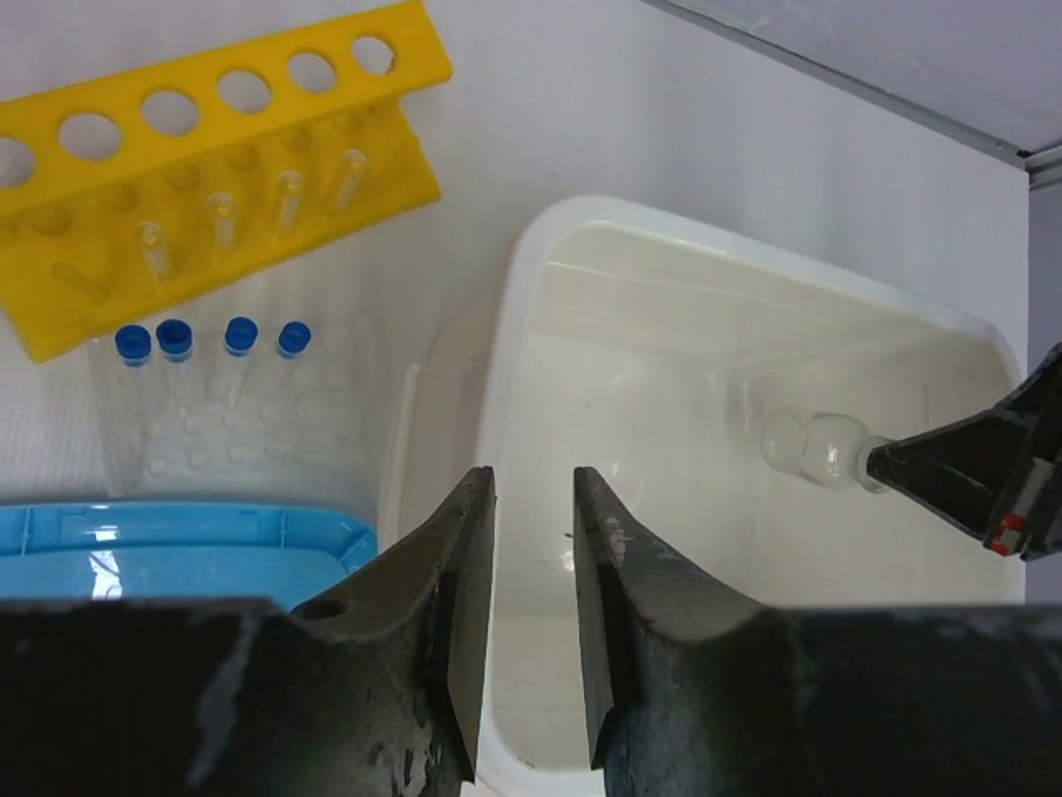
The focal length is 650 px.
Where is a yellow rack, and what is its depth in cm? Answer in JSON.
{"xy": [223, 141], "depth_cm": 27.5}
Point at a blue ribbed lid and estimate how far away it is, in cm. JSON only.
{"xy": [241, 332], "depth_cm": 28.2}
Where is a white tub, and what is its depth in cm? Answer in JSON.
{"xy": [639, 344], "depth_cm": 45.1}
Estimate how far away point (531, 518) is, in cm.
42.7
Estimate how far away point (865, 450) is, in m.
0.377
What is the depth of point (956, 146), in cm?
65.0
